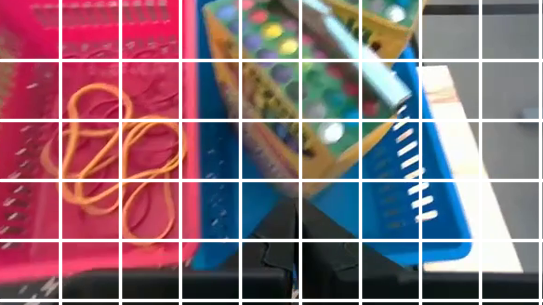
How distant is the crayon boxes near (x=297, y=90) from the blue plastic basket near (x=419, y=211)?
0.094 m
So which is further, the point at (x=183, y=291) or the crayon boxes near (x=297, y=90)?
the crayon boxes near (x=297, y=90)
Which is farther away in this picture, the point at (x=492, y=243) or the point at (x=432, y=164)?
the point at (x=492, y=243)
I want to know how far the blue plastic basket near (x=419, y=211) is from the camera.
0.148 m
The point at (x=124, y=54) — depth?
0.196 m
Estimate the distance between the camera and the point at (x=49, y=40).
0.184 m
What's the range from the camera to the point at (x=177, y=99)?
0.195 m
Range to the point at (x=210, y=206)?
0.135 m
